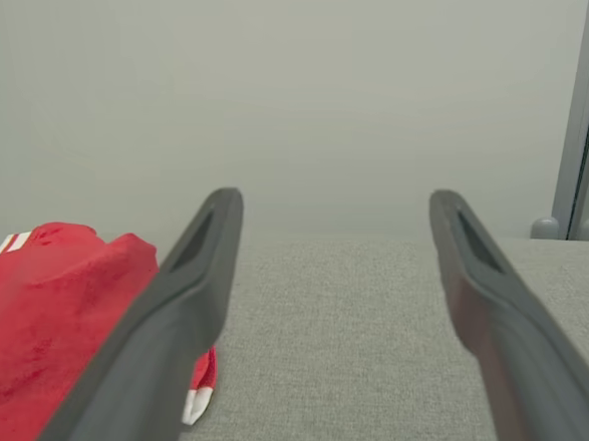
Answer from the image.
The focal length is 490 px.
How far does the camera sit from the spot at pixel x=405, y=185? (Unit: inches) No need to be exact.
29 in.
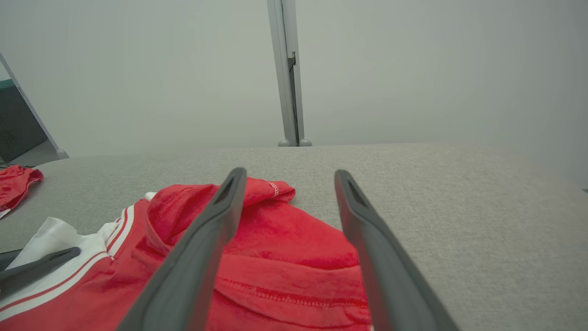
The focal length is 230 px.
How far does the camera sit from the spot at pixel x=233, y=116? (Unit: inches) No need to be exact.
28 in.
